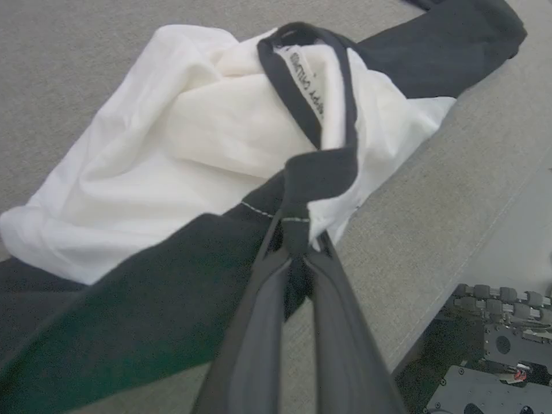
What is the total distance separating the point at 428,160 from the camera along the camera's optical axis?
0.227m

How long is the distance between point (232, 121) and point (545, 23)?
42.9 cm

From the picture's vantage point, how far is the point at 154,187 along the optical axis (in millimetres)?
161

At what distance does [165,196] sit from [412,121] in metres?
0.172

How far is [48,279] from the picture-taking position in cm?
15.3

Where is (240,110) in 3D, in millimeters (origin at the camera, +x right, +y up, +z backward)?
(-20, 55, -158)

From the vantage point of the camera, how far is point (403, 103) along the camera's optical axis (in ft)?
0.619

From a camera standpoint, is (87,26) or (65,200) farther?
(87,26)

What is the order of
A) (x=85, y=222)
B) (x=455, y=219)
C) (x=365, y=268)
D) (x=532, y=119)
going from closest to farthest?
(x=85, y=222) → (x=365, y=268) → (x=455, y=219) → (x=532, y=119)

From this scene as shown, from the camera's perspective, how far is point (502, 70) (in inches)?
10.73

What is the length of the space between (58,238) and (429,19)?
342mm

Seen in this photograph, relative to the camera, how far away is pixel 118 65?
0.189 metres

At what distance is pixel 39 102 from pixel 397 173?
0.250 meters

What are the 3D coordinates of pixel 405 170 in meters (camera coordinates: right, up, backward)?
(0.104, 0.030, -0.219)

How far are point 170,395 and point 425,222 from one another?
207mm

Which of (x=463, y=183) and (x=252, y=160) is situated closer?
(x=252, y=160)

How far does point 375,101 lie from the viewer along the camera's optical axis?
17.4cm

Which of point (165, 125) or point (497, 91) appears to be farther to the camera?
point (497, 91)

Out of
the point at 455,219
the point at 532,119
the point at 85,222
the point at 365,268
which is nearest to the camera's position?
the point at 85,222

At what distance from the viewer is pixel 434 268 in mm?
207

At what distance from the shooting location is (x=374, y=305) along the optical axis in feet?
0.618

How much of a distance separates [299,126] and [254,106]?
2.8 centimetres

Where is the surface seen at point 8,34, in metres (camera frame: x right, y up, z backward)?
(-0.185, 0.119, -0.184)
